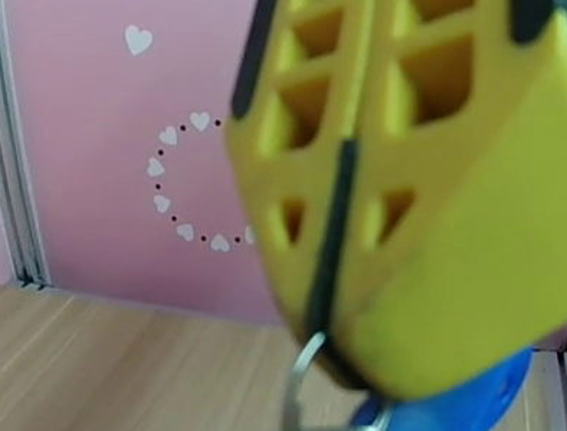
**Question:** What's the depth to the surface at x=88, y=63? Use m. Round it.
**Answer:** About 0.69 meters from the camera.

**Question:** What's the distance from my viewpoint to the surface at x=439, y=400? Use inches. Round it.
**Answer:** Close to 3 inches.

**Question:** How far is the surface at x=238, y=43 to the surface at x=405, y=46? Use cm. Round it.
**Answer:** I get 60 centimeters.

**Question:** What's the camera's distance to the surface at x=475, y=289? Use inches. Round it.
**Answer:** About 2 inches from the camera.

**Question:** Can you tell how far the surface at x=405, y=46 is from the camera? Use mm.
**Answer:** 64 millimeters or so.

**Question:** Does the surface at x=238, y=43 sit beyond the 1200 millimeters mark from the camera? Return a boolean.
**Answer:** False

